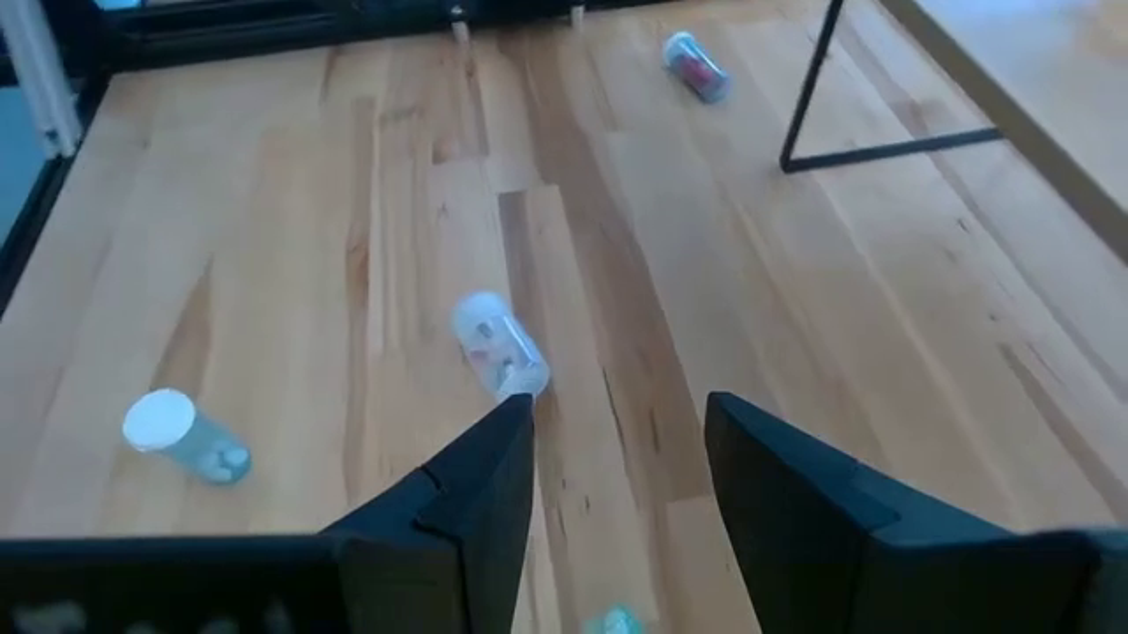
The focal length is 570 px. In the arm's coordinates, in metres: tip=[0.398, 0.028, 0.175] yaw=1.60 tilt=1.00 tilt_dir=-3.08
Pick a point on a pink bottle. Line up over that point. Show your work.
Pink bottle: pixel (503, 349)
Spot straight below the gripper: (619, 599)
Gap right in the picture: about -0.058 m
Gap up in the picture: about 0.121 m
Picture right, in the arm's axes = (cos(yaw), sin(yaw)) = (cos(1.60), sin(1.60)) = (-0.029, 1.000)
Picture up, in the arm's axes = (-sin(yaw), cos(yaw)) = (-1.000, -0.029)
Move = gap right * picture right + gap up * picture up = -0.058 * (-0.029, 1.000) + 0.121 * (-1.000, -0.029) = (-0.119, -0.062) m
Target = tip + move = (0.398, 0.028) + (-0.119, -0.062) = (0.279, -0.034) m
Distance to move = sqrt((-0.119)^2 + (-0.062)^2) = 0.134 m
Already lined up (within 0.02 m)? 0.134 >= 0.02, so no
